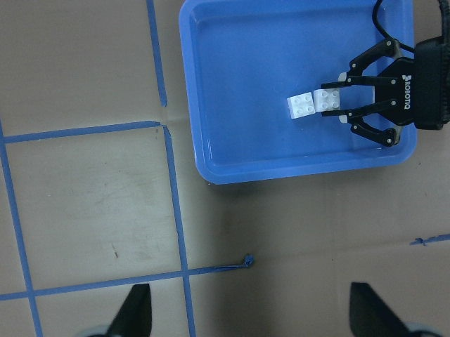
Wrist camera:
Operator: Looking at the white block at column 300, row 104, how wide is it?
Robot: 3.6 cm or so.
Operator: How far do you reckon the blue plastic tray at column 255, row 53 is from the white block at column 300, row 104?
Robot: Looks like 10.3 cm.
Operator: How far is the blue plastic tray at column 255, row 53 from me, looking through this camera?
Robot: Close to 48.7 cm.
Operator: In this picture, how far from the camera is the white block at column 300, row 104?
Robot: It's 48.2 cm away.
